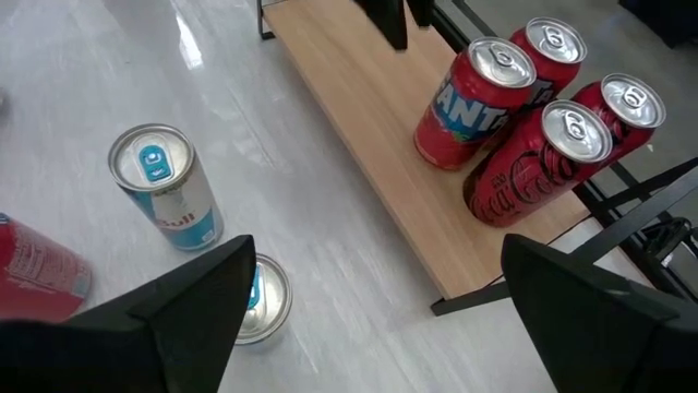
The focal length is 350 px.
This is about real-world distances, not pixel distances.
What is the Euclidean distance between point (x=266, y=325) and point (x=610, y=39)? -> Estimated: 269.3 cm.
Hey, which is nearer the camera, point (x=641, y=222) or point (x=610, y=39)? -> Closer: point (x=641, y=222)
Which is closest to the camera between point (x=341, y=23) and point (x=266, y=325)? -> Point (x=266, y=325) is nearer the lens.
